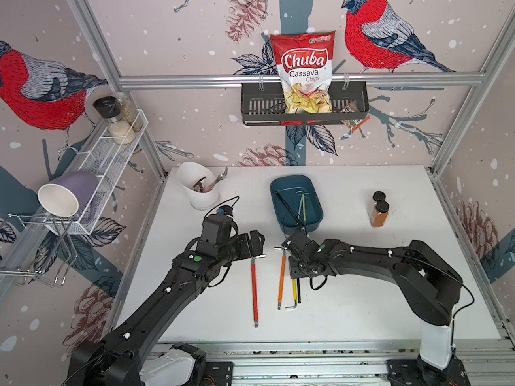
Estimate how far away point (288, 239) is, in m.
0.746
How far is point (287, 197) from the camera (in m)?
1.139
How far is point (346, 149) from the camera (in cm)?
122.0
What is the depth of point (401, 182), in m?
1.215
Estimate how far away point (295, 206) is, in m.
1.113
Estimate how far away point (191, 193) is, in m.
1.032
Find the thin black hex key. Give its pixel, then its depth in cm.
(297, 221), 106.2 cm
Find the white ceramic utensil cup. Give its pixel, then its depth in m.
(198, 180), 1.049 m
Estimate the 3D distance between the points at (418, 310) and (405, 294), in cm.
4.2
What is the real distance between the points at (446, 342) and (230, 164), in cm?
98.7
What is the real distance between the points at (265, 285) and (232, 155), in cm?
58.1
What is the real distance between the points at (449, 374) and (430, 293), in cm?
36.4
